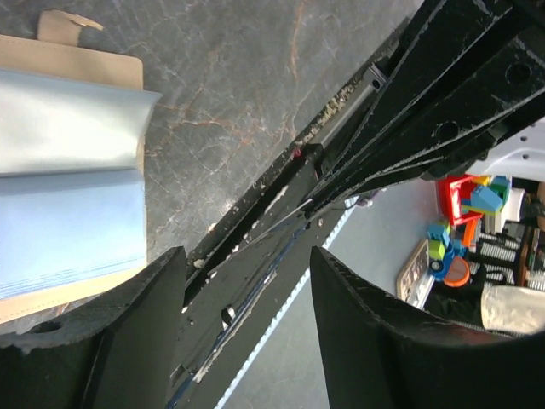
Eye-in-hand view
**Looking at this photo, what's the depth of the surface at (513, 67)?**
It's roughly 14.1 centimeters from the lens.

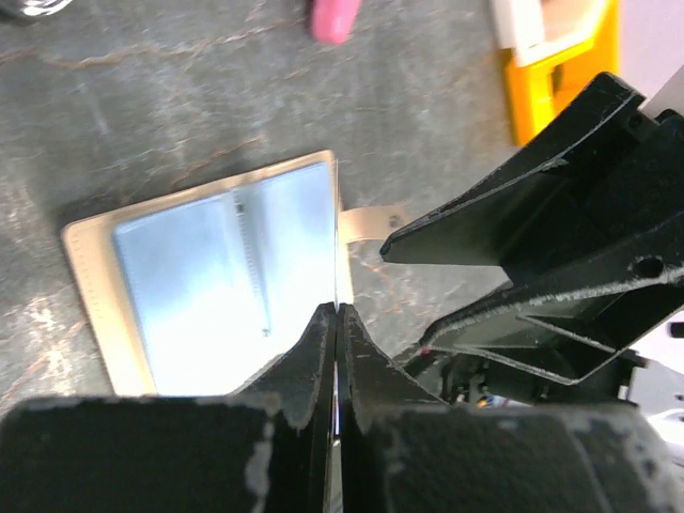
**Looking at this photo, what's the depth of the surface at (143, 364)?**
It's roughly 20.1 centimeters from the lens.

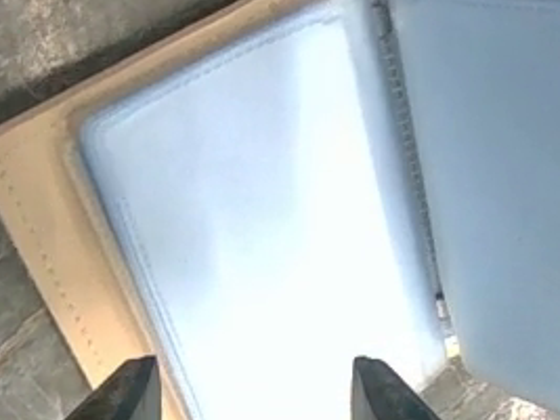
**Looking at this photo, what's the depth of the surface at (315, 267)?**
It's roughly 18.6 centimeters from the lens.

